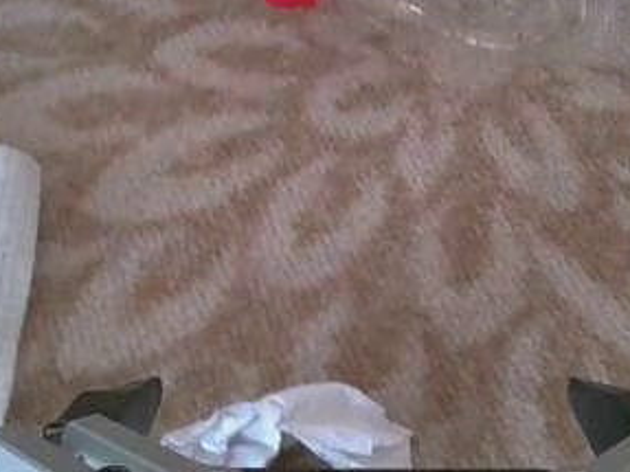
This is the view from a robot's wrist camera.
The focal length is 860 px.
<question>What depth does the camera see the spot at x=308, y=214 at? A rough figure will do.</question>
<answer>~28 centimeters</answer>
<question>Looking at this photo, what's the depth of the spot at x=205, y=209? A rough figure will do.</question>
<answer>~28 centimeters</answer>
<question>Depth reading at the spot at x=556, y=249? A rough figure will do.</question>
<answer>~27 centimeters</answer>
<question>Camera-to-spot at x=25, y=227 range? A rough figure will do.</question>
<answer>~27 centimeters</answer>
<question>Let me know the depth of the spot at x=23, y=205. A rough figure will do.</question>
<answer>~27 centimeters</answer>
